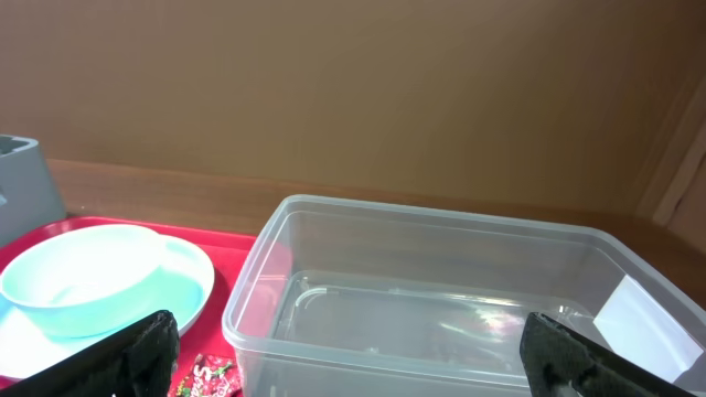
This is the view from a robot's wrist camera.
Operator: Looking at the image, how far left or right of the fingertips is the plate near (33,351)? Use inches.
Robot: 9.8 inches to the left, roughly.
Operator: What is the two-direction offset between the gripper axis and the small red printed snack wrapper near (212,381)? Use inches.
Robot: Go 4.0 inches to the left and 6.3 inches down.
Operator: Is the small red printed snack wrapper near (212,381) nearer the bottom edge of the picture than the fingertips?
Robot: Yes.
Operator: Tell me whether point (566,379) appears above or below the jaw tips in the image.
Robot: Point (566,379) appears below the jaw tips in the image.
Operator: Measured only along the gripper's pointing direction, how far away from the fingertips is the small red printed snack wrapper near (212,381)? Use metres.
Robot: I'd say 0.109 metres.
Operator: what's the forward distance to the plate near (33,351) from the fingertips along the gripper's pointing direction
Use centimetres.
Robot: Looks like 13.0 centimetres.
